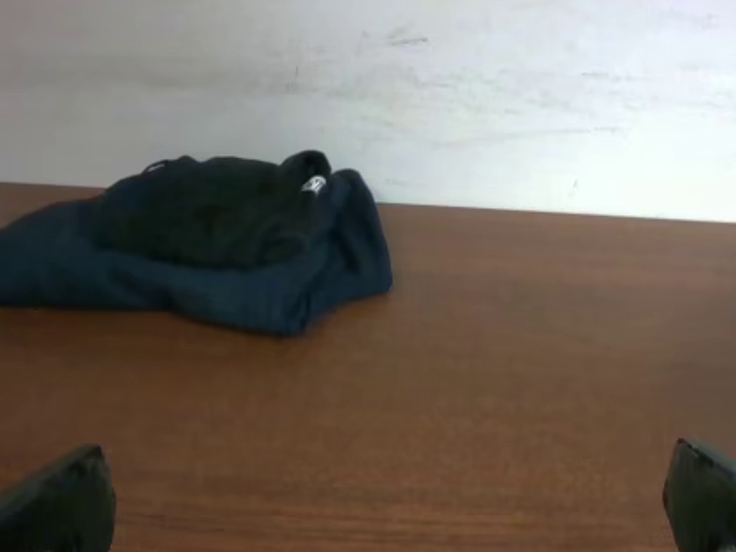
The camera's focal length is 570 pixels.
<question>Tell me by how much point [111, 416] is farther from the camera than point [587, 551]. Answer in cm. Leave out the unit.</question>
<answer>8.0</answer>
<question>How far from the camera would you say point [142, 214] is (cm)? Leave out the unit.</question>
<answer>47.1</answer>
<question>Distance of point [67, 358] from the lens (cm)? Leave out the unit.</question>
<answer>39.1</answer>
